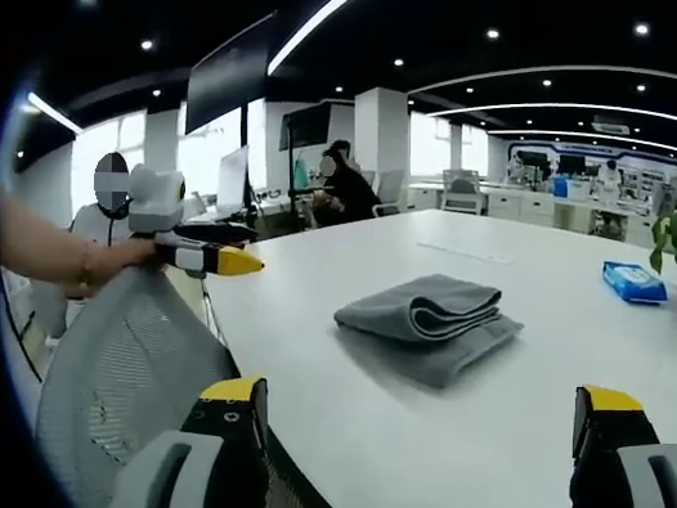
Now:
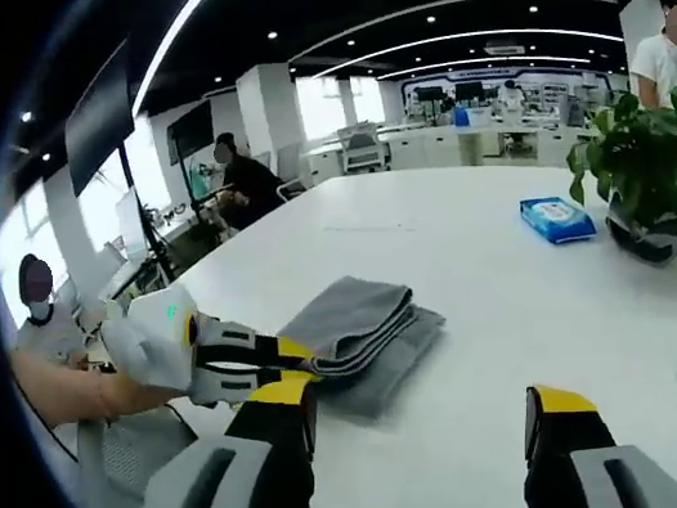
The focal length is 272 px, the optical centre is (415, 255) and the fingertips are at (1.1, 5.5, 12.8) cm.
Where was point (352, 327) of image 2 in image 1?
[442, 307]
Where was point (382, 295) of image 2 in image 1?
[473, 290]
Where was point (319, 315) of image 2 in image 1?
[409, 294]
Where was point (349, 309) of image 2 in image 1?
[440, 295]
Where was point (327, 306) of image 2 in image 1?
[418, 290]
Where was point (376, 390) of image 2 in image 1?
[451, 362]
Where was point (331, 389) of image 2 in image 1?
[405, 350]
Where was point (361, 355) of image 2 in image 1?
[445, 325]
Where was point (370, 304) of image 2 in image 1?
[460, 294]
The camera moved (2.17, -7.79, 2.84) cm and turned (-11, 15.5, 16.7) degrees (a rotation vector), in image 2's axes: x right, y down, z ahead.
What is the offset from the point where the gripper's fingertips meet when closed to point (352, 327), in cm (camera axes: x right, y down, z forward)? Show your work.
Same point in image 1: (442, 307)
Lens distortion: small
Without the rotation = (442, 307) rotated by (11, -15.5, -16.7) degrees = (375, 256)
Shift in y = 256 - 327 = -71 px
Pixels from centre = 256 - 255 = 1 px
Depth = (focal length × move down - pixels from centre × move ahead) / shift = (272 × (-7.79) - 1 × 2.84) / (-71) = (-2118.88 - 2.84) / (-71) = -2121.72 / (-71) = 29.9 cm
Right of the camera ≈ -7.3 cm
Down from the camera ≈ 8.2 cm
Offset = (right, down, depth) - fingertips = (-7.3, 8.2, 29.9) - (1.1, 5.5, 12.8) = (-8.4, 2.7, 17.1) cm
Between the fingers? no
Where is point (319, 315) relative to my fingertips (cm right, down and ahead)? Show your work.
Same point in image 1: (409, 294)
Lens distortion: small
Without the rotation = (409, 294) rotated by (11, -15.5, -16.7) degrees = (339, 253)
Shift in y = 253 - 315 = -62 px
Pixels from centre = 253 - 255 = -2 px
Depth = (focal length × move down - pixels from centre × move ahead) / shift = (272 × (-7.79) - (-2) × 2.84) / (-62) = (-2118.88 - (-5.68)) / (-62) = -2113.2 / (-62) = 34.1 cm
Right of the camera ≈ -12.8 cm
Down from the camera ≈ 8.0 cm
Offset = (right, down, depth) - fingertips = (-12.8, 8.0, 34.1) - (1.1, 5.5, 12.8) = (-13.9, 2.5, 21.3) cm
Between the fingers? no
